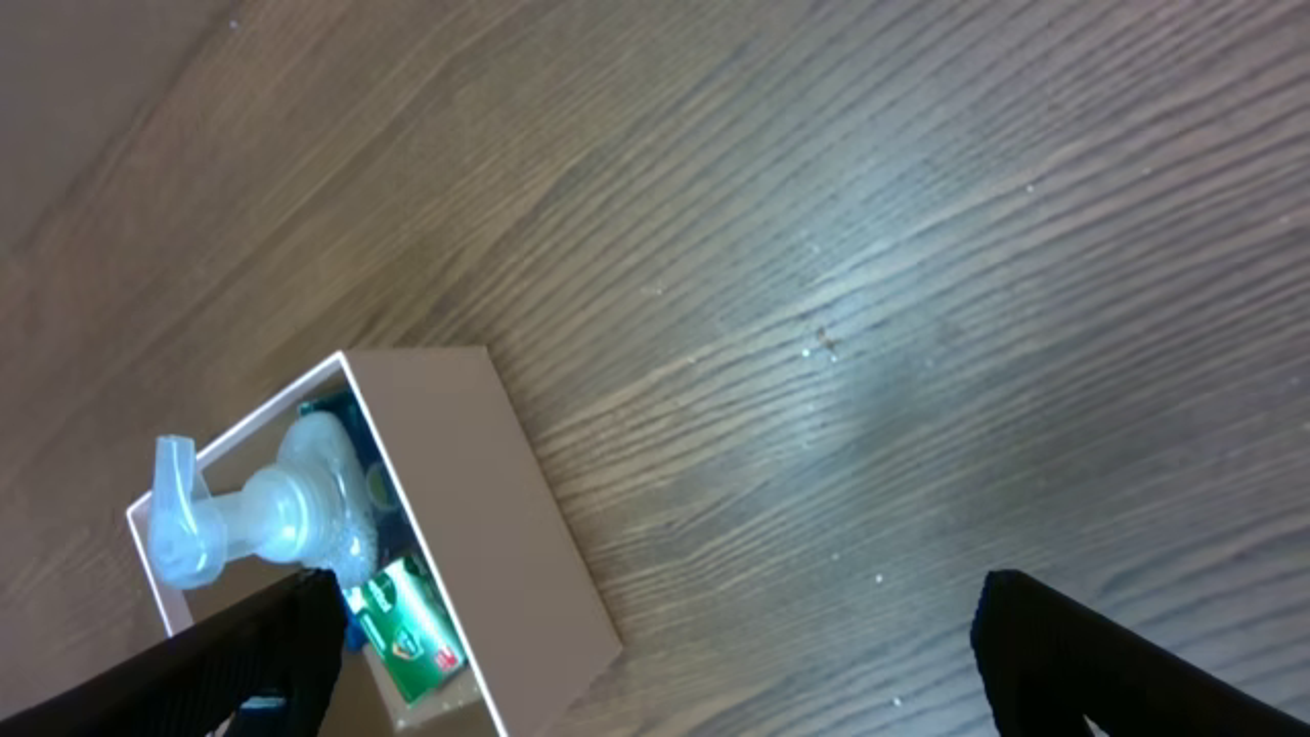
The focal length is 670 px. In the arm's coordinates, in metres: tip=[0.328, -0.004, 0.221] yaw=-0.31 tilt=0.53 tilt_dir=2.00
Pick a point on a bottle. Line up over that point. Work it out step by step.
Bottle: at (293, 521)
Where the gripper would land: (836, 421)
Gap right in the picture ≈ -0.207 m
Gap up in the picture ≈ -0.039 m
Picture right, in the arm's axes = (cos(yaw), sin(yaw)) = (cos(-0.31), sin(-0.31)) = (0.952, -0.305)
Picture up, in the arm's axes = (-sin(yaw), cos(yaw)) = (0.305, 0.952)
Move = gap right × picture right + gap up × picture up = -0.207 × (0.952, -0.305) + (-0.039) × (0.305, 0.952) = (-0.209, 0.026) m
Goal = tip + move = (0.328, -0.004) + (-0.209, 0.026) = (0.119, 0.022) m
Distance to move = √((-0.209)² + 0.026²) = 0.211 m
Lined up already (within 0.02 m)? 0.211 ≥ 0.02, so no
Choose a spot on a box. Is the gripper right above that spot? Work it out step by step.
Box: at (502, 555)
Where the gripper would land: (836, 421)
Gap right in the picture ≈ -0.144 m
Gap up in the picture ≈ -0.064 m
Picture right, in the arm's axes = (cos(yaw), sin(yaw)) = (cos(-0.31), sin(-0.31)) = (0.952, -0.305)
Picture up, in the arm's axes = (-sin(yaw), cos(yaw)) = (0.305, 0.952)
Move = gap right × picture right + gap up × picture up = -0.144 × (0.952, -0.305) + (-0.064) × (0.305, 0.952) = (-0.157, -0.017) m
Goal = tip + move = (0.328, -0.004) + (-0.157, -0.017) = (0.171, -0.021) m
Distance to move = √((-0.157)² + (-0.017)²) = 0.158 m
Lined up (within 0.02 m)? 0.158 ≥ 0.02, so no
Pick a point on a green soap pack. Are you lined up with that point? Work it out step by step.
Green soap pack: at (402, 615)
Where the gripper would land: (836, 421)
Gap right in the picture ≈ -0.238 m
Gap up in the picture ≈ -0.122 m
Picture right, in the arm's axes = (cos(yaw), sin(yaw)) = (cos(-0.31), sin(-0.31)) = (0.952, -0.305)
Picture up, in the arm's axes = (-sin(yaw), cos(yaw)) = (0.305, 0.952)
Move = gap right × picture right + gap up × picture up = -0.238 × (0.952, -0.305) + (-0.122) × (0.305, 0.952) = (-0.264, -0.044) m
Goal = tip + move = (0.328, -0.004) + (-0.264, -0.044) = (0.064, -0.048) m
Distance to move = √((-0.264)² + (-0.044)²) = 0.268 m
Lined up (within 0.02 m)? 0.268 ≥ 0.02, so no
